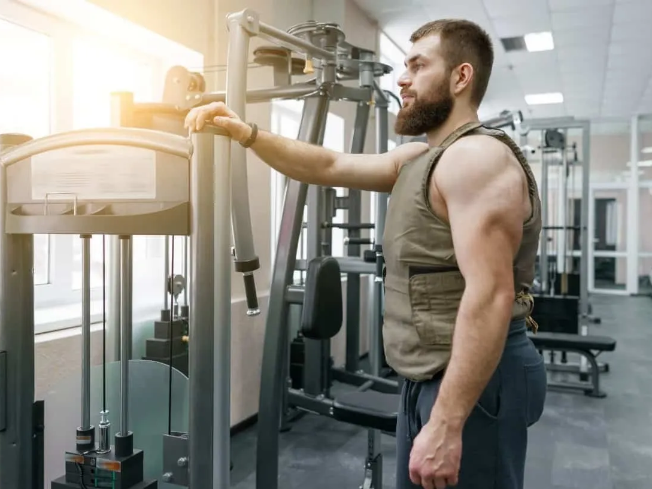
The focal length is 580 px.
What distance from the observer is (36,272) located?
242 cm

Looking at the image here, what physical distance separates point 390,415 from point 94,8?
190 centimetres

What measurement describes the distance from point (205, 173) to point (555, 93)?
7188 mm

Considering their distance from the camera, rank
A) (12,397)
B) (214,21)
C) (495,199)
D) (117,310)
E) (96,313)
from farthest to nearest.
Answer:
(214,21) > (96,313) > (117,310) > (12,397) > (495,199)

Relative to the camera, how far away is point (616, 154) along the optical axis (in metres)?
10.3

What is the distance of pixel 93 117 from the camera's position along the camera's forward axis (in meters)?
2.63

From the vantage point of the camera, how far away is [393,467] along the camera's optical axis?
2675mm

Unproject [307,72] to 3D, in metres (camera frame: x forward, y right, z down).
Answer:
(2.28, -0.07, -0.68)

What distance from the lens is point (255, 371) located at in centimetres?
326

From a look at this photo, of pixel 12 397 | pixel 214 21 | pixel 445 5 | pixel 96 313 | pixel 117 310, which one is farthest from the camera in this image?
pixel 445 5

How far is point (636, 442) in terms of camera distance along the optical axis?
3.02 metres

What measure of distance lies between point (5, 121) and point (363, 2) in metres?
2.98

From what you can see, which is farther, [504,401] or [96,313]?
[96,313]

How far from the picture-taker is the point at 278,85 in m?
2.40

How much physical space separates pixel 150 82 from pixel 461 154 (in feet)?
7.53

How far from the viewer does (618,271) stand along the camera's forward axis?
1006cm

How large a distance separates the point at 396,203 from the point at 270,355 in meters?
1.32

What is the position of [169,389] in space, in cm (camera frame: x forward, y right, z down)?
(132, -35, 33)

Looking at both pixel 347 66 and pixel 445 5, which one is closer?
pixel 347 66

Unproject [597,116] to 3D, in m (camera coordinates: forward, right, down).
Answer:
(8.93, 4.27, -2.01)

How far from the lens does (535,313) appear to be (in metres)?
4.34

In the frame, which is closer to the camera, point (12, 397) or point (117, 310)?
point (12, 397)

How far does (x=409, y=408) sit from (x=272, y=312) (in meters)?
1.28
